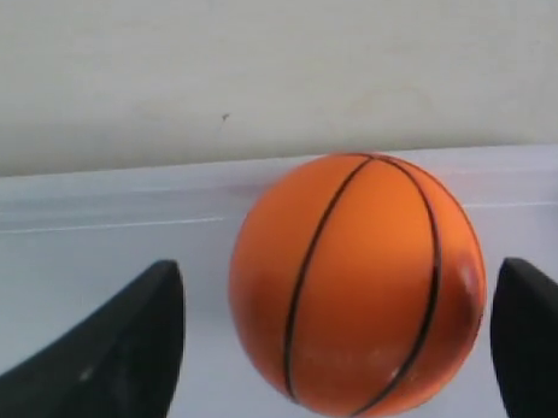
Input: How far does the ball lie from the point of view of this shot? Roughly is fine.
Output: about 112 mm
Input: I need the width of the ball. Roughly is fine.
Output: about 54 mm
